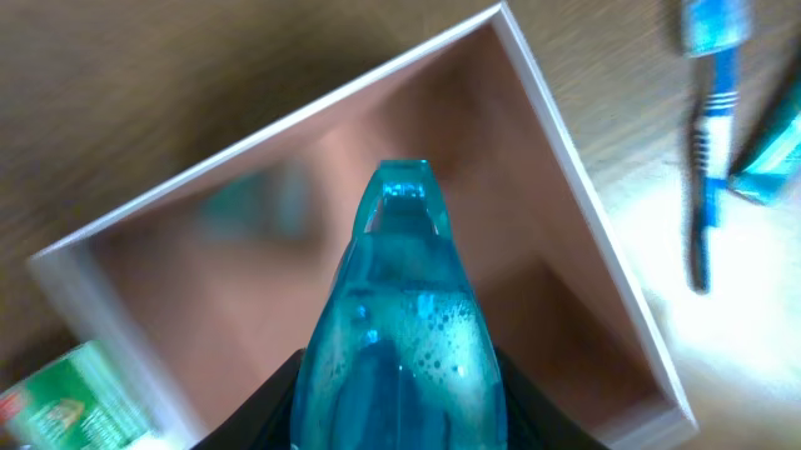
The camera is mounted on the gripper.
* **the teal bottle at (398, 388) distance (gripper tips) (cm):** 3.1
